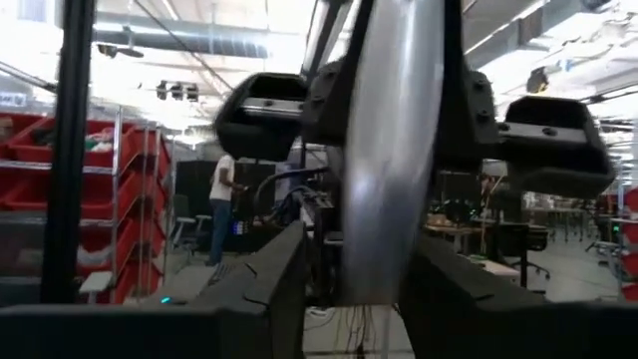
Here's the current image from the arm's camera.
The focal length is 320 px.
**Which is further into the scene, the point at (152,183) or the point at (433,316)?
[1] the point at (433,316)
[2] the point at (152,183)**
[2] the point at (152,183)

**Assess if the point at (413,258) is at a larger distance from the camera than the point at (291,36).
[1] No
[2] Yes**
[1] No

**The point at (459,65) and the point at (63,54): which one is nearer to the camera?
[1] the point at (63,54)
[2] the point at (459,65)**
[2] the point at (459,65)

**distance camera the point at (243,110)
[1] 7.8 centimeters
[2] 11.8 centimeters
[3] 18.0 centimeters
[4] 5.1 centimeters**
[3] 18.0 centimeters

